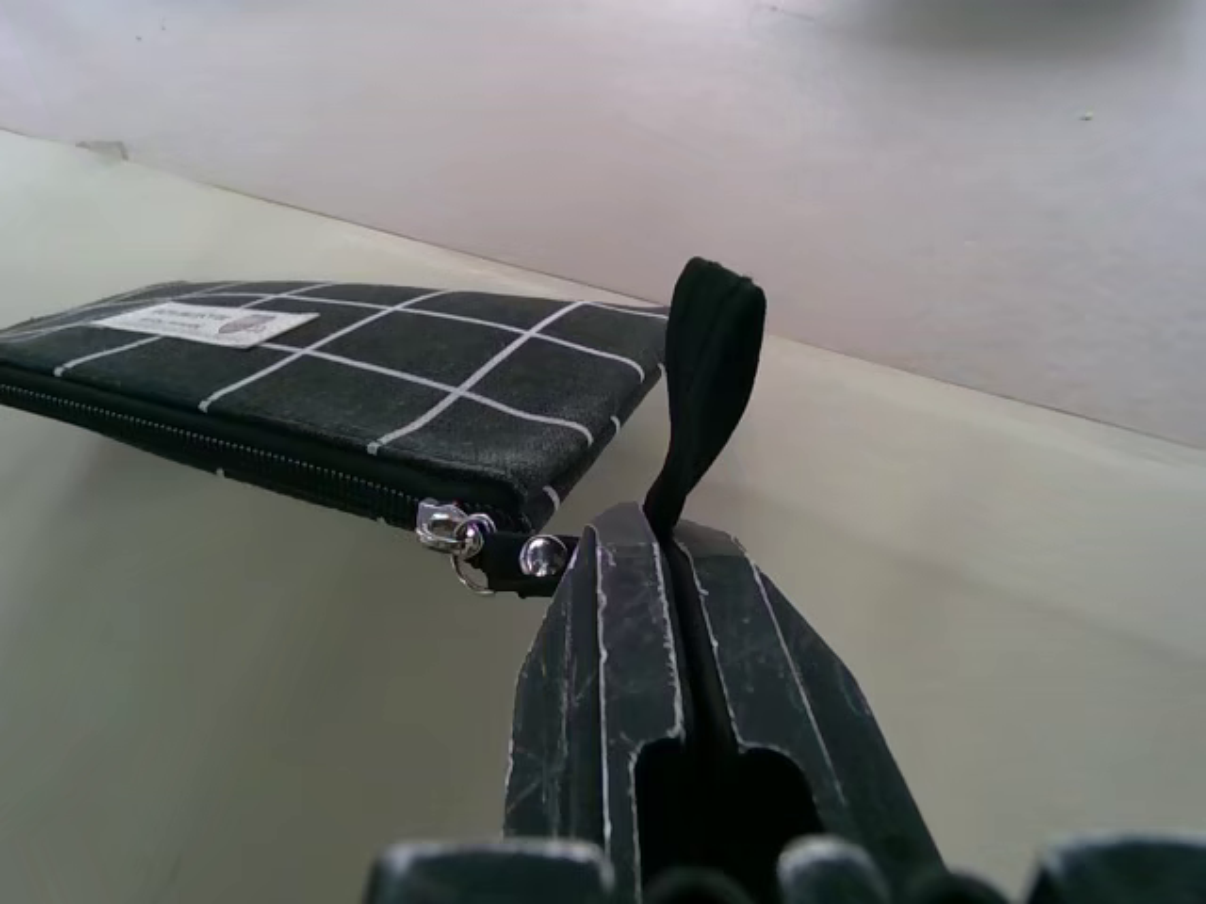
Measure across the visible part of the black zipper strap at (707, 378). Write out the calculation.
Real span ≈ 2.6 cm
Opposite edges: (690, 492), (724, 269)
Span in pixels = √((724 − 690)² + (492 − 269)²) = 226 px
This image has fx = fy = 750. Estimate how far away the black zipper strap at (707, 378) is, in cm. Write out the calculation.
Distance = focal length × real span ÷ span in pixels = 750 × 2.6 ÷ 226 = 8.6 cm
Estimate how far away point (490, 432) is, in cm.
11.9
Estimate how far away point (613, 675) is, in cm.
6.1
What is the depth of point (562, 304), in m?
0.182
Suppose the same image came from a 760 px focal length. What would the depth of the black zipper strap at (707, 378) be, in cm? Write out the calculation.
Distance = focal length × real span ÷ span in pixels = 760 × 2.6 ÷ 226 = 8.7 cm
